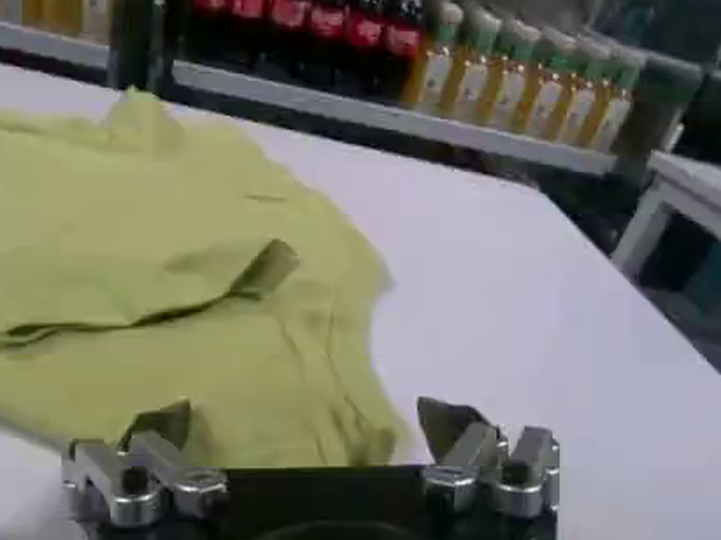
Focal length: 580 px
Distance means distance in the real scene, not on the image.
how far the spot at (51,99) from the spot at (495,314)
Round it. 0.43 m
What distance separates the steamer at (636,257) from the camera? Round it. I can't tell, because I don't see any steamer.
